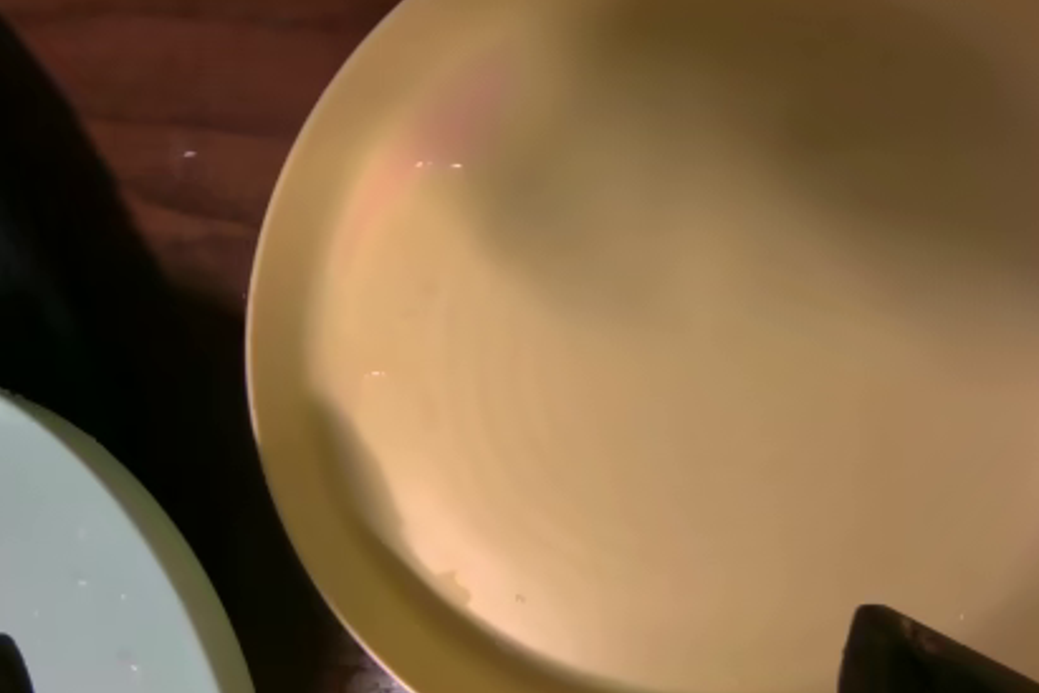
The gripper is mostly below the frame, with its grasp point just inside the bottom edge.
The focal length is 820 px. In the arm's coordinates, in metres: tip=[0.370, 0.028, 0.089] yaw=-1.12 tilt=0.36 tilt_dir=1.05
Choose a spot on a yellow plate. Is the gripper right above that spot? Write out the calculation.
Yellow plate: at (741, 289)
Spot straight below the gripper: (503, 486)
Offset right in the image ≈ 0.050 m
Offset up in the image ≈ 0.045 m
Image right, in the arm's axes = (cos(yaw), sin(yaw)) = (cos(-1.12), sin(-1.12)) = (0.436, -0.900)
Image up, in the arm's axes = (-sin(yaw), cos(yaw)) = (0.900, 0.436)
Move = offset right * image right + offset up * image up = 0.050 * (0.436, -0.900) + 0.045 * (0.900, 0.436) = (0.062, -0.025) m
Goal = tip + move = (0.370, 0.028) + (0.062, -0.025) = (0.432, 0.003) m
Length of the move = sqrt(0.062^2 + (-0.025)^2) = 0.067 m
Lined up (within 0.02 m)? 0.067 >= 0.02, so no
